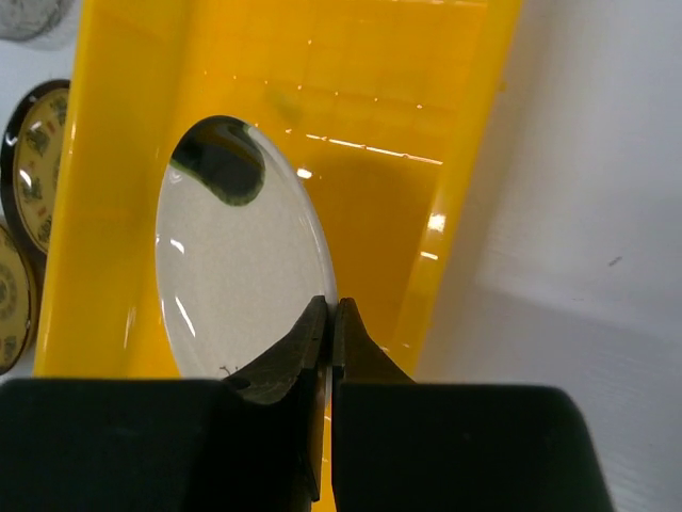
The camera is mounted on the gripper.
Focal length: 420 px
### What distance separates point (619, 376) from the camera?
19.8 cm

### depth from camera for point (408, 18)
22.7 cm

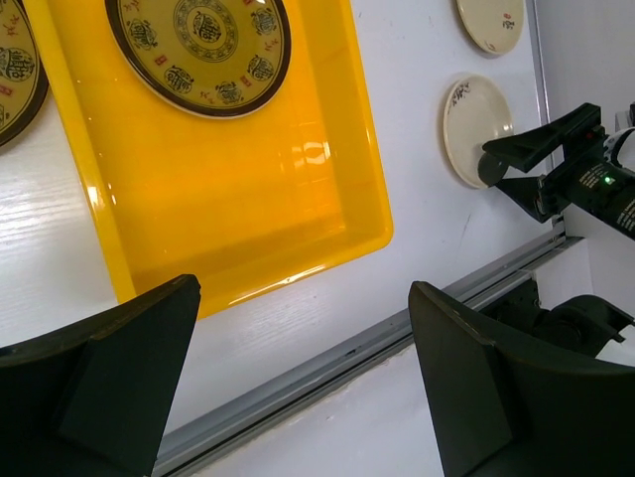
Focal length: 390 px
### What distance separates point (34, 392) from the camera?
6.5 cm

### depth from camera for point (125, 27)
28.4 cm

